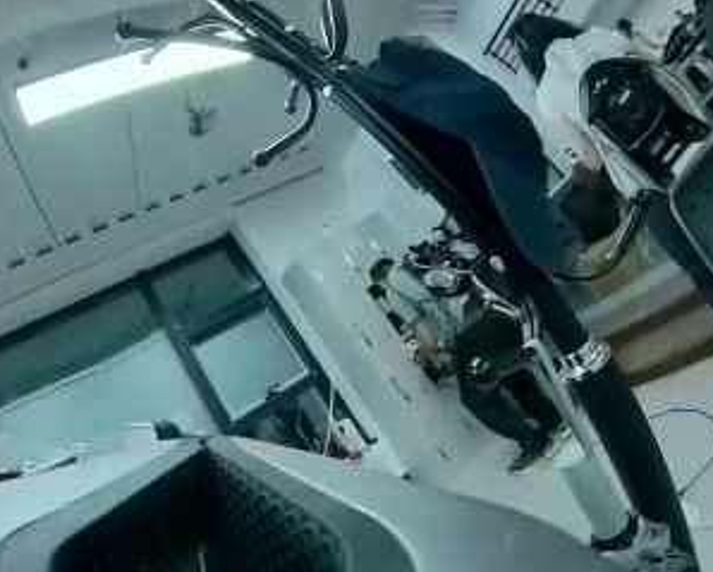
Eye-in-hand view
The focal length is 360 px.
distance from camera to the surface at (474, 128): 0.29 metres
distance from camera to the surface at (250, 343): 2.92 metres
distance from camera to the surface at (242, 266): 3.18 metres
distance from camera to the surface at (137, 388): 2.39 metres
